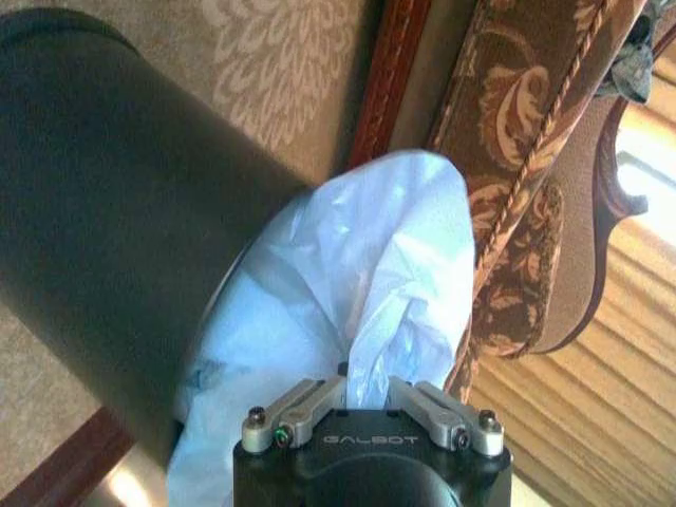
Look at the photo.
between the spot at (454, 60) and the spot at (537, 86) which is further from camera spot at (454, 60)
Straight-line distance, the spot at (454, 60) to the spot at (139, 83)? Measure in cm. 54.7
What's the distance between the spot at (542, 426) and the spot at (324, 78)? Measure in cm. 279.0
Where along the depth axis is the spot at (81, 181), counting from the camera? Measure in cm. 23.7
